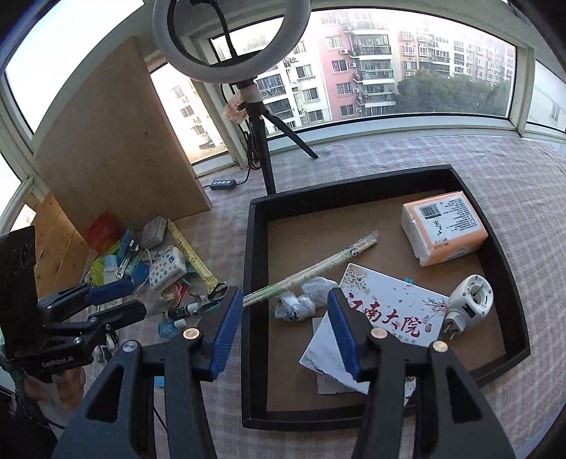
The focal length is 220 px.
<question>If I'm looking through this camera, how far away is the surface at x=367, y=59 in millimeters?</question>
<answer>325 millimetres</answer>
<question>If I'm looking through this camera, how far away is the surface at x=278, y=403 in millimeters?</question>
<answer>205 millimetres</answer>
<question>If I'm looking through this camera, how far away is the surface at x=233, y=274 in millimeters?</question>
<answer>332 millimetres</answer>
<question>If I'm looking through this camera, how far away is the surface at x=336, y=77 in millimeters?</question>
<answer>370 millimetres</answer>
